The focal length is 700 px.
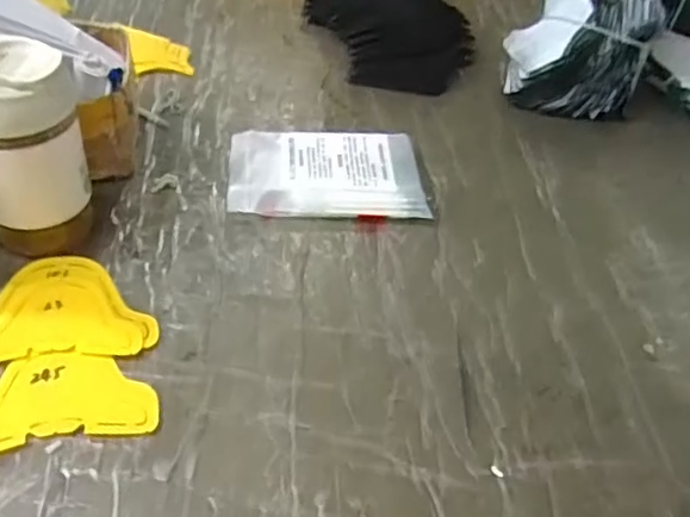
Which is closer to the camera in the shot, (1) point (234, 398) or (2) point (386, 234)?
(1) point (234, 398)

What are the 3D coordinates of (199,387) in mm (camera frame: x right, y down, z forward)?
(-101, 89, 476)

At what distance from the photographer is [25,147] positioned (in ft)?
1.579

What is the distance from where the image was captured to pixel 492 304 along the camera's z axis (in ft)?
1.831

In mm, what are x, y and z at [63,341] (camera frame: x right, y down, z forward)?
(-200, 59, 486)

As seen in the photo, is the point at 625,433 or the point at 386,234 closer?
the point at 625,433

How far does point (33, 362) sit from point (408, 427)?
0.261 metres

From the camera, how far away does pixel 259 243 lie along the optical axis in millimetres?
580

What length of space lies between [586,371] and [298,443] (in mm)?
220

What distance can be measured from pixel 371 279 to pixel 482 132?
0.239 metres

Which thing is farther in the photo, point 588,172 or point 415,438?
point 588,172

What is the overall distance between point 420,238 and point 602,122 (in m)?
0.284

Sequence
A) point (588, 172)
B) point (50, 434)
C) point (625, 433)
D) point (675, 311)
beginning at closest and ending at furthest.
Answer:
point (50, 434) → point (625, 433) → point (675, 311) → point (588, 172)

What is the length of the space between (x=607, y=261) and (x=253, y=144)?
0.326 metres

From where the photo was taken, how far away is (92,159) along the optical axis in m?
0.585

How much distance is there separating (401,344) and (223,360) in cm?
13.1

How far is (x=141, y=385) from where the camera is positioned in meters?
0.469

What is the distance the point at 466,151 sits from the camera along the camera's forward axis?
2.255ft

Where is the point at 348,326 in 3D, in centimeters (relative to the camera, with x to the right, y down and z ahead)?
(0.3, 5.2, 52.7)

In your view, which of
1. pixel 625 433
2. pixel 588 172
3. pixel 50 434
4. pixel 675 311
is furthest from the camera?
pixel 588 172

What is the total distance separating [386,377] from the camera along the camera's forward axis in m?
0.498

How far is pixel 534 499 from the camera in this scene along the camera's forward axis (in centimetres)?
44.4

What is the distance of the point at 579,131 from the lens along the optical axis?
2.399 ft
